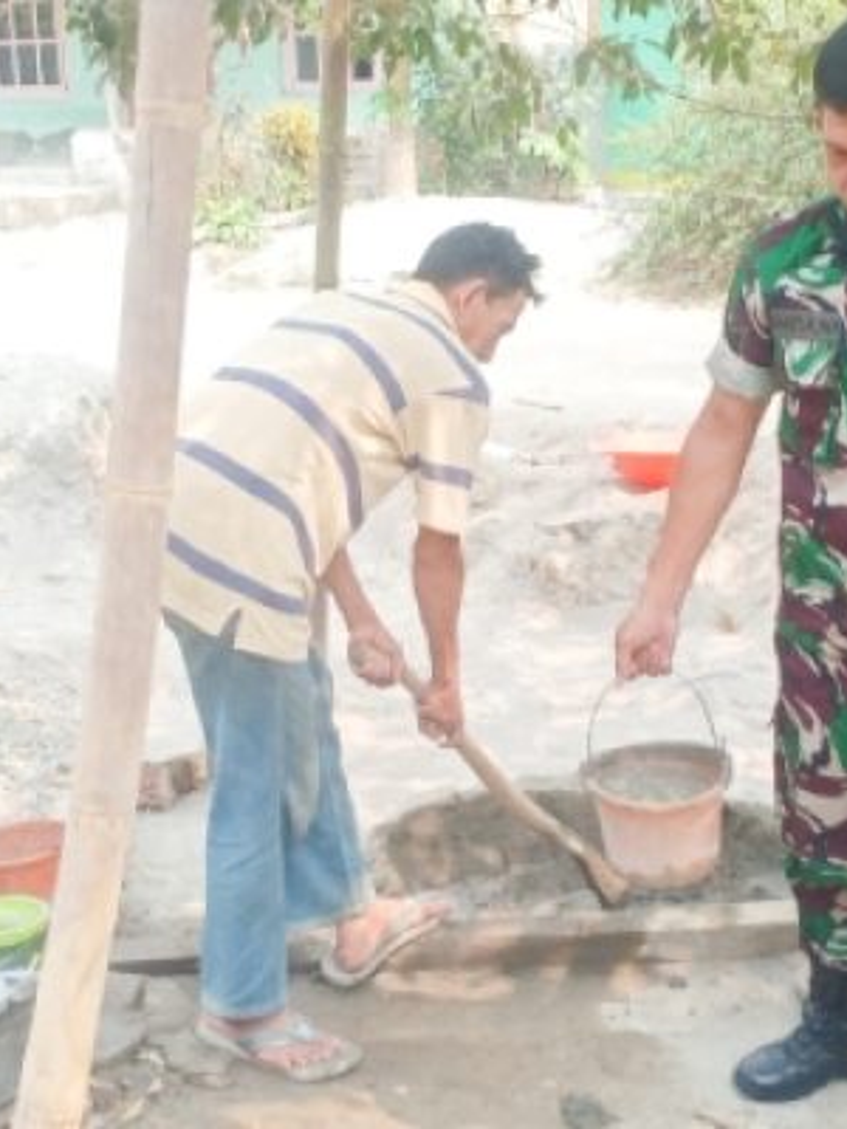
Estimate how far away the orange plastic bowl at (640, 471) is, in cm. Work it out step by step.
Opposite edges: (611, 463), (678, 463)
Real size ≈ 26.9 cm
Size in pixels = 678 − 611 = 67 px
Focal length ≈ 1690 px
Distance = focal length × real size ÷ size in pixels = 1690 × 26.9 ÷ 67 = 678.5 cm
